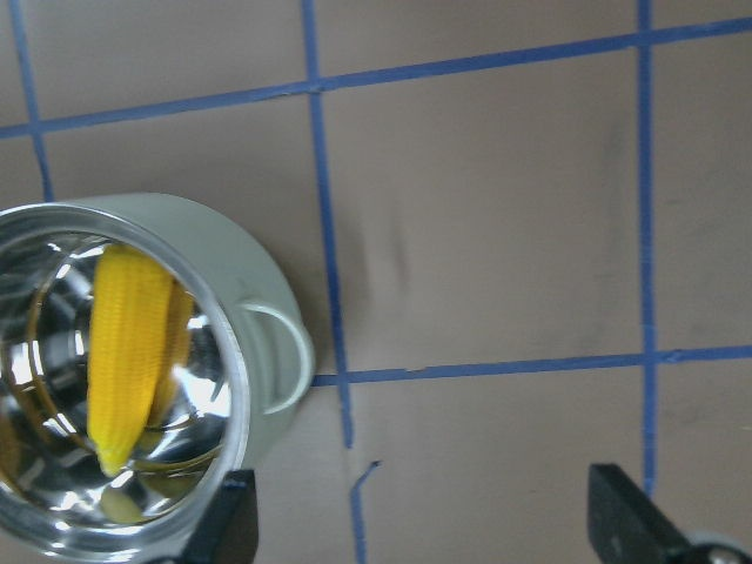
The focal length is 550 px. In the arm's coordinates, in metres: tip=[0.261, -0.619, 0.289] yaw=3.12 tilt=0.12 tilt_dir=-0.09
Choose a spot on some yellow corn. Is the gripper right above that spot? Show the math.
Yellow corn: pixel (132, 284)
Spot straight below the gripper: (438, 320)
Offset right in the picture: about -0.204 m
Offset up in the picture: about 0.042 m
Picture right, in the arm's axes = (cos(yaw), sin(yaw)) = (cos(3.12), sin(3.12)) = (-1.000, 0.022)
Picture up, in the arm's axes = (-sin(yaw), cos(yaw)) = (-0.022, -1.000)
Move = offset right * picture right + offset up * picture up = -0.204 * (-1.000, 0.022) + 0.042 * (-0.022, -1.000) = (0.203, -0.046) m
Target = tip + move = (0.261, -0.619) + (0.203, -0.046) = (0.464, -0.665) m
Distance to move = sqrt(0.203^2 + (-0.046)^2) = 0.208 m
Lined up (within 0.02 m)? 0.208 >= 0.02, so no
